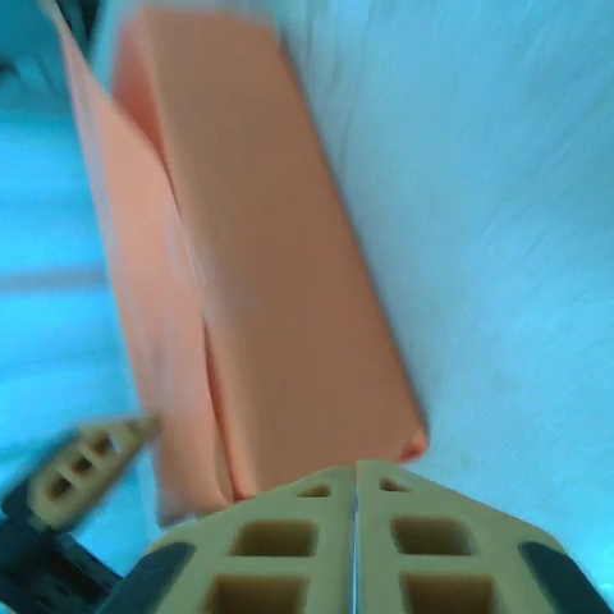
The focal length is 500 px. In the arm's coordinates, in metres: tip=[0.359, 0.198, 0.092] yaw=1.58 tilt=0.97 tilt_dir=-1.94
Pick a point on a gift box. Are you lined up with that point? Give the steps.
Gift box: at (269, 256)
Where the gripper would land if it went straight down: (589, 407)
Gap right in the picture ≈ -0.100 m
Gap up in the picture ≈ 0.040 m
Picture right, in the arm's axes = (cos(yaw), sin(yaw)) = (cos(1.58), sin(1.58)) = (-0.009, 1.000)
Picture up, in the arm's axes = (-sin(yaw), cos(yaw)) = (-1.000, -0.009)
Move = gap right × picture right + gap up × picture up = -0.100 × (-0.009, 1.000) + 0.040 × (-1.000, -0.009) = (-0.039, -0.100) m
Goal = tip + move = (0.359, 0.198) + (-0.039, -0.100) = (0.320, 0.098) m
Distance to move = √((-0.039)² + (-0.100)²) = 0.107 m
Lined up (within 0.02 m)? 0.107 ≥ 0.02, so no
